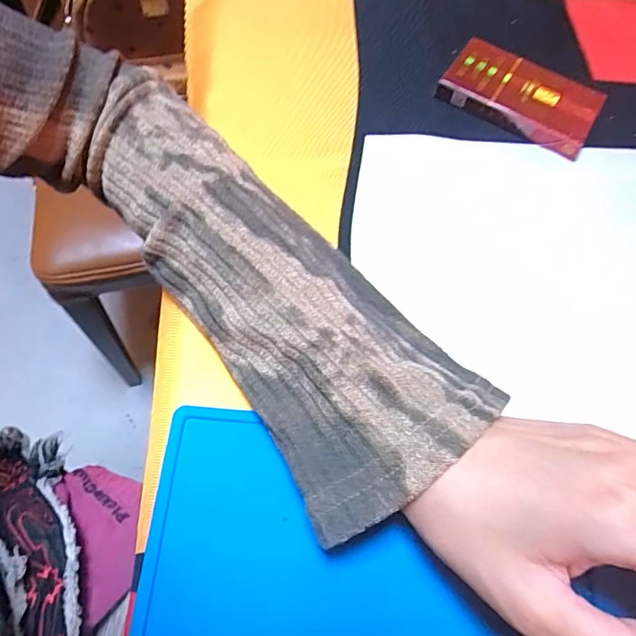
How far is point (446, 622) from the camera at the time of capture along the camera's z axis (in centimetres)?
20.7

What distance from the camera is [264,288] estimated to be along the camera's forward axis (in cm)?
22.0

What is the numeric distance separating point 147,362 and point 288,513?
95.7 cm

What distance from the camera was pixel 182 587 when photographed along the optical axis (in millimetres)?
214

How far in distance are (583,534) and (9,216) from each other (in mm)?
1259

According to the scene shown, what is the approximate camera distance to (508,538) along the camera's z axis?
0.558 ft

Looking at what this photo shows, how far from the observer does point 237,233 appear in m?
0.228

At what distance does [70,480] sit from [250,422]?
0.237 meters

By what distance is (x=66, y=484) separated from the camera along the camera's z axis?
392mm

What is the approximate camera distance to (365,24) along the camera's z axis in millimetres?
416

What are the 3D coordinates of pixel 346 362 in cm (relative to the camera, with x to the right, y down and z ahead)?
(1.1, 1.8, 20.3)

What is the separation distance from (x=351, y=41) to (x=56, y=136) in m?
0.291

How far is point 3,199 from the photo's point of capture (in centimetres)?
110.7

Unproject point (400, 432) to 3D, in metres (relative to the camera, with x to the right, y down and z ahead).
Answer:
(0.031, 0.044, 0.194)

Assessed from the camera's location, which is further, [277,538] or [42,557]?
[42,557]

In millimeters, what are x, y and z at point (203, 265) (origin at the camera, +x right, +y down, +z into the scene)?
(-53, -24, 236)

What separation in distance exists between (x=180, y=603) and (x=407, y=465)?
113 millimetres

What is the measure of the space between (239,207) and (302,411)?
0.098 meters

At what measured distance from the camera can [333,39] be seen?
17.21 inches

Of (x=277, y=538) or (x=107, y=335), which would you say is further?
(x=107, y=335)

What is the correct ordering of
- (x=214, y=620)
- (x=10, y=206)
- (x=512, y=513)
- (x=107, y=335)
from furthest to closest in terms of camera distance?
(x=10, y=206), (x=107, y=335), (x=214, y=620), (x=512, y=513)

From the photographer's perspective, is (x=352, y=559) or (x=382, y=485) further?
(x=352, y=559)

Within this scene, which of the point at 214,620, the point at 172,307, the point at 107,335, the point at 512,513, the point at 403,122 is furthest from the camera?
the point at 107,335
